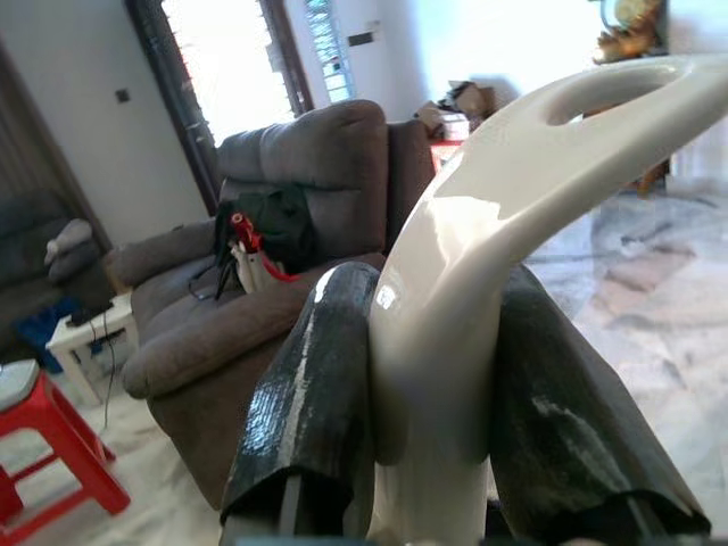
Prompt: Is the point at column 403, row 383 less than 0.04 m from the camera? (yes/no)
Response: no

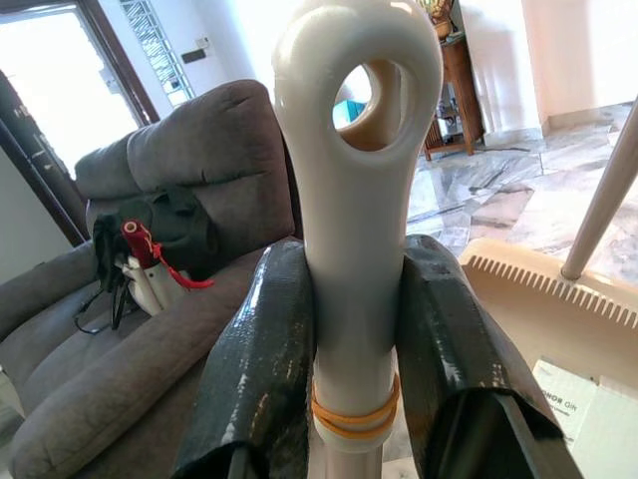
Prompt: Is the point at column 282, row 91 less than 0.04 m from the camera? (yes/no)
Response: no

